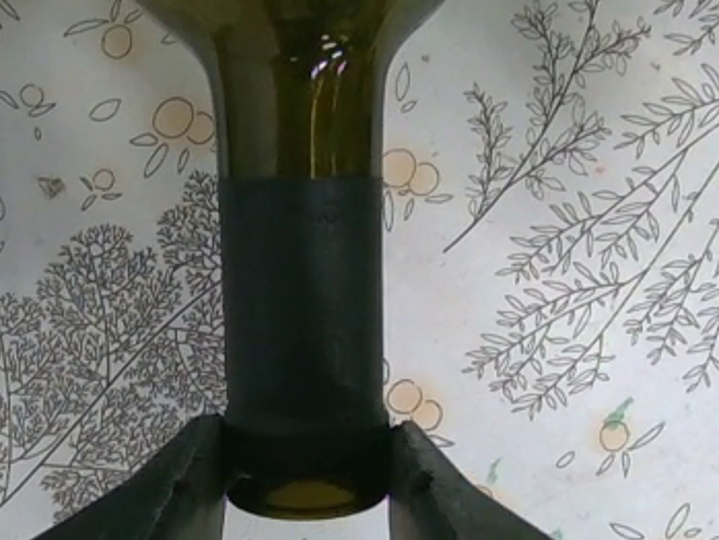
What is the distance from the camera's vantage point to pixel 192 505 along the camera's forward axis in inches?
4.12

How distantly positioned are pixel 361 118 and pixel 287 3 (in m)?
0.023

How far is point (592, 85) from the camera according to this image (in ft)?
0.714

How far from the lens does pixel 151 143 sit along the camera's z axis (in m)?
0.212

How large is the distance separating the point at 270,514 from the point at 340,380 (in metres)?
0.026

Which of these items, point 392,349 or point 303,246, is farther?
point 392,349

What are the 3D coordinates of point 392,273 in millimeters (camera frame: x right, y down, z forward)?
(9, 1, 217)

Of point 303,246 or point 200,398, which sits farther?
point 200,398

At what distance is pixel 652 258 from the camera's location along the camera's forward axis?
0.722ft

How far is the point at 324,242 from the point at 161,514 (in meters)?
0.053

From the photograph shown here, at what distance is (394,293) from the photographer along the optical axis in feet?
0.711

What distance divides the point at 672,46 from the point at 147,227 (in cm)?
14.6

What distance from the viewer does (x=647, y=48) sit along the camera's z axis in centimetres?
21.8

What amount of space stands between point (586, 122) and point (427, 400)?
0.278 ft

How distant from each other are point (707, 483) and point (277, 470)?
0.146 meters

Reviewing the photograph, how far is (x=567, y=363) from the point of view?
0.220 metres

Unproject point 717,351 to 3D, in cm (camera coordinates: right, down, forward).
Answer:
(9.7, 2.2, 22.2)

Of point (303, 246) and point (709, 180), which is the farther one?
point (709, 180)

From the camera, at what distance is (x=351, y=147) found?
0.420 ft

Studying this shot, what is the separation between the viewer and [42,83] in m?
0.210

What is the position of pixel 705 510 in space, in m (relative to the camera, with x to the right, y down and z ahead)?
(0.096, 0.067, 0.223)
